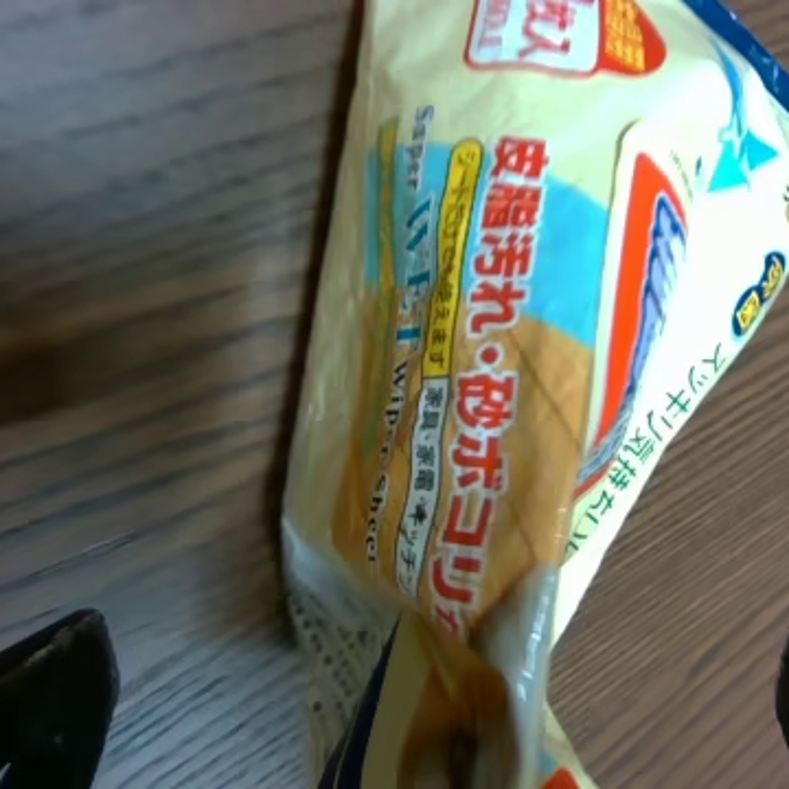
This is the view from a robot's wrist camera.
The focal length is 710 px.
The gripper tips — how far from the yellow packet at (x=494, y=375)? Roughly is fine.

That's about 4 centimetres.

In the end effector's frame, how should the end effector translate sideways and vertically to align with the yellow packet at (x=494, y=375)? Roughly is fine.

Go 1 centimetre to the right and 4 centimetres up.

